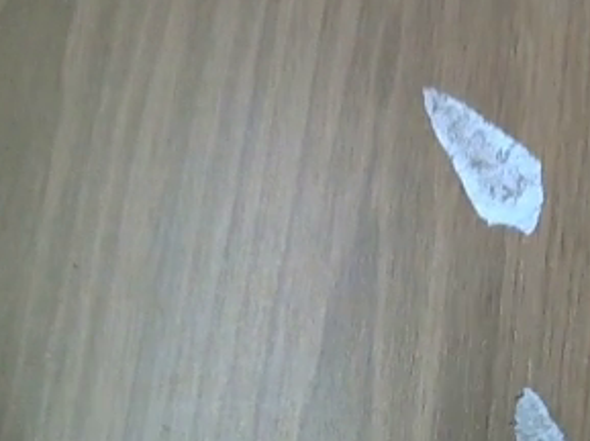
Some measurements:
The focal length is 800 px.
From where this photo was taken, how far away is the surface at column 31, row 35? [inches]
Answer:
Approximately 8.1 inches.
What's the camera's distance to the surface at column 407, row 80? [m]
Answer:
Approximately 0.169 meters.
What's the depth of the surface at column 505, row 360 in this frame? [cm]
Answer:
Approximately 14.7 centimeters.
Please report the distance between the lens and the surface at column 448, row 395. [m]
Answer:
Approximately 0.149 meters.
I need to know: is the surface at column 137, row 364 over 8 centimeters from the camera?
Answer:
Yep.
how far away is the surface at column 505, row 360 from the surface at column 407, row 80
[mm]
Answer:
Approximately 62 millimeters.
